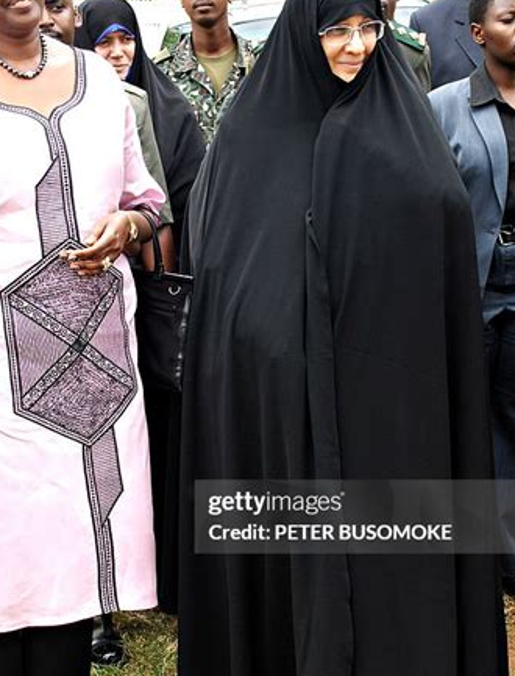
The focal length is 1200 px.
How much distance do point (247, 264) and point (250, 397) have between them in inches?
13.0

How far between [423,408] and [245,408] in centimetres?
44

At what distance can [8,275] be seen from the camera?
2.83m

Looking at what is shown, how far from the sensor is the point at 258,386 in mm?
2960

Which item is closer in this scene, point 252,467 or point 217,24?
point 252,467

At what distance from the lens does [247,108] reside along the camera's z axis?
3033 mm

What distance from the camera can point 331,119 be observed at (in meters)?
2.90

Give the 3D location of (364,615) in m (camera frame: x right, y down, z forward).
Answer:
(0.26, 0.67, 2.90)

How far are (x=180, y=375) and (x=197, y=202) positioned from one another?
47 cm

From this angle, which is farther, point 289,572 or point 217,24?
point 217,24

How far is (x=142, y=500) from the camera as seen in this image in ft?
10.2

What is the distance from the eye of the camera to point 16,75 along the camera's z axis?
2.90 m

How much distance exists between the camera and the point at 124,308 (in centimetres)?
309

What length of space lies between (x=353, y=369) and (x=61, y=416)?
0.72 metres

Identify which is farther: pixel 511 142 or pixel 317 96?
pixel 511 142

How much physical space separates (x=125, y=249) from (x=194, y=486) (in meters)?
0.65

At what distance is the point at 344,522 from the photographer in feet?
9.48

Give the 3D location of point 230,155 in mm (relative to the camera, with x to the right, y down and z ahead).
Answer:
(-69, -461, 3035)

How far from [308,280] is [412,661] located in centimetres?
95

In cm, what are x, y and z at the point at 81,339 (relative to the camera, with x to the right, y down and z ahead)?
(-44, 0, 297)

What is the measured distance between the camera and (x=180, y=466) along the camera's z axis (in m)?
3.22
